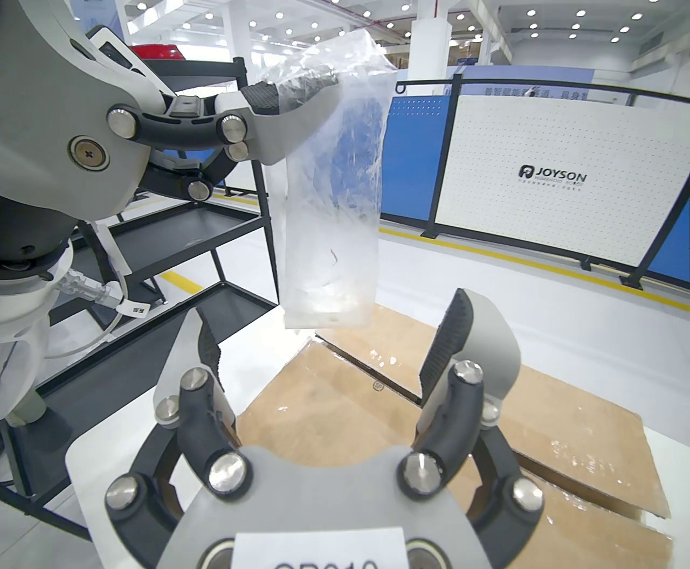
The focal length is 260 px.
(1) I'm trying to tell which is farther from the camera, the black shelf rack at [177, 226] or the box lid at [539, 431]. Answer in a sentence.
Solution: In terms of distance to the camera, between the black shelf rack at [177, 226] and the box lid at [539, 431] the larger belongs to the black shelf rack.
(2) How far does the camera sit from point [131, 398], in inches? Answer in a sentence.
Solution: Relative to the camera, point [131, 398] sits at a depth of 25.8 in.
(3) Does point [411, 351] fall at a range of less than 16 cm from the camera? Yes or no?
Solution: No
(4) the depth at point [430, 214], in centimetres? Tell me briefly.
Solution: The depth of point [430, 214] is 221.9 cm.
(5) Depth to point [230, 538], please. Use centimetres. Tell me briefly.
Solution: The depth of point [230, 538] is 4.8 cm.
